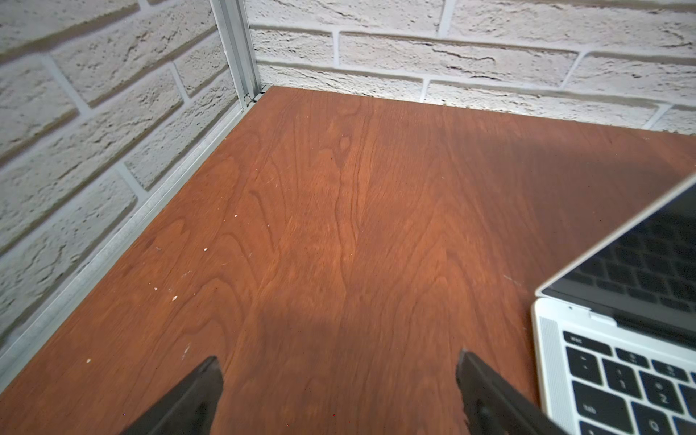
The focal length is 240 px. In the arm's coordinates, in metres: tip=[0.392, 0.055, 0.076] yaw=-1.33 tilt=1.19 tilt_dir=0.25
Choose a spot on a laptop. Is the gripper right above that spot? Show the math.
Laptop: at (614, 309)
Spot straight below the gripper: (343, 393)
Gap right in the image ≈ 0.177 m
Gap up in the image ≈ 0.041 m
Image right, in the arm's axes = (cos(yaw), sin(yaw)) = (cos(-1.33), sin(-1.33)) = (0.238, -0.971)
Image up, in the arm's axes = (-sin(yaw), cos(yaw)) = (0.971, 0.238)
Move = gap right × image right + gap up × image up = 0.177 × (0.238, -0.971) + 0.041 × (0.971, 0.238) = (0.082, -0.162) m
Target = tip + move = (0.392, 0.055) + (0.082, -0.162) = (0.474, -0.107) m
Distance to move = √(0.082² + (-0.162)²) = 0.182 m
Lined up (within 0.02 m)? 0.182 ≥ 0.02, so no
